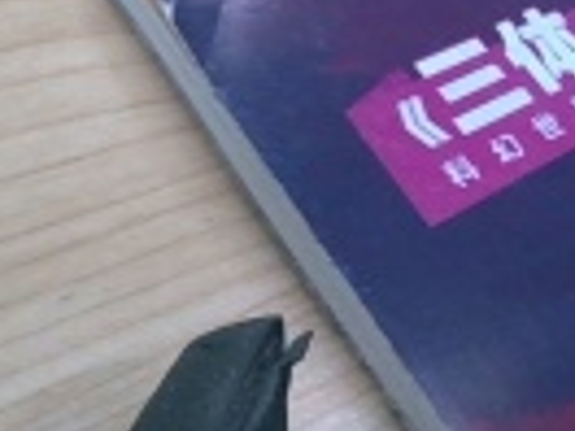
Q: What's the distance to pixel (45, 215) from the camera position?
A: Maybe 14.3 centimeters.
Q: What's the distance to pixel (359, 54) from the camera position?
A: Maybe 15.4 centimeters.
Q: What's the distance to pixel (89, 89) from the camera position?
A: Maybe 15.9 centimeters.
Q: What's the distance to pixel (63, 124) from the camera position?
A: Maybe 15.4 centimeters.
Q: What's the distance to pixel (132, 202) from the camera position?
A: Maybe 14.6 centimeters.
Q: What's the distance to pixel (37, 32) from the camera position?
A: Maybe 16.6 centimeters.
